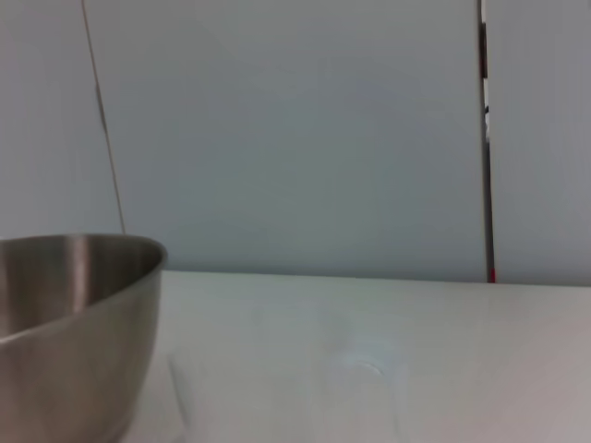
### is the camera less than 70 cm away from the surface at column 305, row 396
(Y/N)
Y

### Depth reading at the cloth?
I'd need a view that shows the cloth, and this one doesn't.

